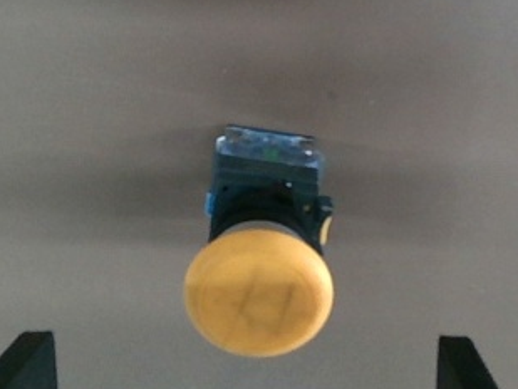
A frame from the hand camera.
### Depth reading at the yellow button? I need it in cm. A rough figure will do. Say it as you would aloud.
sixteen centimetres

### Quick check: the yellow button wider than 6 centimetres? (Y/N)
N

